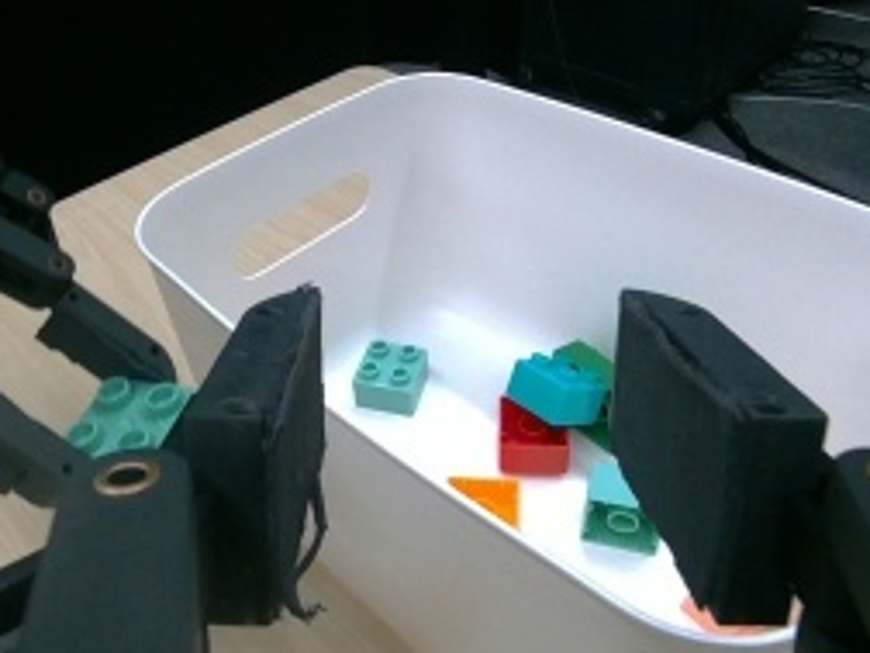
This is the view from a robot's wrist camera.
Before I do anything, I need to know how wide the teal brick @ (388, 378) is. I need it in centimeters. Use a full sentence.
The physical width of the teal brick @ (388, 378) comes out to 3.3 cm.
Estimate depth: the teal brick @ (388, 378). I need it in centimeters. Use a full sentence.
In camera coordinates, the teal brick @ (388, 378) has a depth of 38.0 cm.
